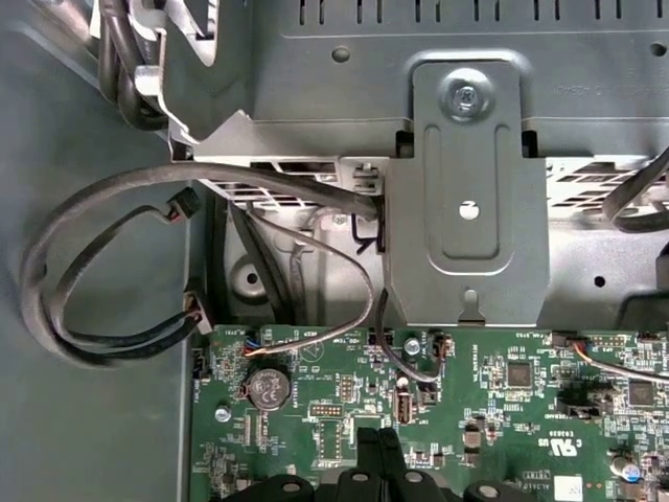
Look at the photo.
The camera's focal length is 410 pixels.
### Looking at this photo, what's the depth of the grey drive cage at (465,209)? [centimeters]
around 13 centimeters

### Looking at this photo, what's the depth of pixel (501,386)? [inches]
around 8 inches

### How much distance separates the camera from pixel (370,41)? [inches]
around 5 inches

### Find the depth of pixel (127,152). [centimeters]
around 15 centimeters

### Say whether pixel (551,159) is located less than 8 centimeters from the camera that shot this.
no

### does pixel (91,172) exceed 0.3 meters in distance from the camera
no

